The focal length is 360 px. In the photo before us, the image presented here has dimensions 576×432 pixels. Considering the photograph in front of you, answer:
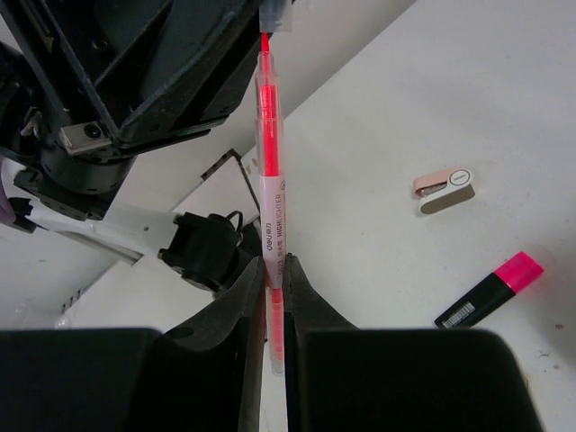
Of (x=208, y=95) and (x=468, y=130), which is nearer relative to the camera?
(x=208, y=95)

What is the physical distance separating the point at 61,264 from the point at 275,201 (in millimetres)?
863

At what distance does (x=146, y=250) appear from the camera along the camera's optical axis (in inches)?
16.54

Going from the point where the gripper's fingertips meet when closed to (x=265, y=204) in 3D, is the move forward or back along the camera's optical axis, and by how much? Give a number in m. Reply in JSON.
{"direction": "back", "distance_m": 0.023}

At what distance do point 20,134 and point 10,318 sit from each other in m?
0.869

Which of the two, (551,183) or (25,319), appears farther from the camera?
(25,319)

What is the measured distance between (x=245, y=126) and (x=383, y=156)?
32.2 cm

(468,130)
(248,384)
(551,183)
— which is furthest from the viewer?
(468,130)

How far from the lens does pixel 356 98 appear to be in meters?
0.582

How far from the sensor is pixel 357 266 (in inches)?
17.04

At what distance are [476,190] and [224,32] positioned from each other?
36.1 cm

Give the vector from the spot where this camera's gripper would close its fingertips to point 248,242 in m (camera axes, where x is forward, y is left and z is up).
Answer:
(0.421, 0.060, -0.019)

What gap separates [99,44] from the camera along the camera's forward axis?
13.9 centimetres

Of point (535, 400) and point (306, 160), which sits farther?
point (306, 160)

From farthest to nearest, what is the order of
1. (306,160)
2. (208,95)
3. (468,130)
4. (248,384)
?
(306,160)
(468,130)
(208,95)
(248,384)

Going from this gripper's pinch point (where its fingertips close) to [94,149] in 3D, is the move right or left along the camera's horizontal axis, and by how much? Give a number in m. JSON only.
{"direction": "left", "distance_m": 0.075}

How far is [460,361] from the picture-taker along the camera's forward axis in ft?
0.102

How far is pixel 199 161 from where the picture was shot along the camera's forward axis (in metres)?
0.730

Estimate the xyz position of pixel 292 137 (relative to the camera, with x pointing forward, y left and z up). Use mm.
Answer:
(637, -4, 145)

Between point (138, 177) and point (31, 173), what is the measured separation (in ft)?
1.524

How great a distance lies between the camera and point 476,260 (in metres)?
0.354

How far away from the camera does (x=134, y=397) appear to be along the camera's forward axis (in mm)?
30

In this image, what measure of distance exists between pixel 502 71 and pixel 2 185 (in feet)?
1.838

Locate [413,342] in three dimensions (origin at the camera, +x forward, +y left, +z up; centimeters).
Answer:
(3.2, -1.1, -1.1)

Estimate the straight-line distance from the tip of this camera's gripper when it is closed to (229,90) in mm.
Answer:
74

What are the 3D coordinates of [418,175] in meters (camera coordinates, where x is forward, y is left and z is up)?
(0.442, -0.160, 0.053)

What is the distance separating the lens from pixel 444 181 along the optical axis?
390 millimetres
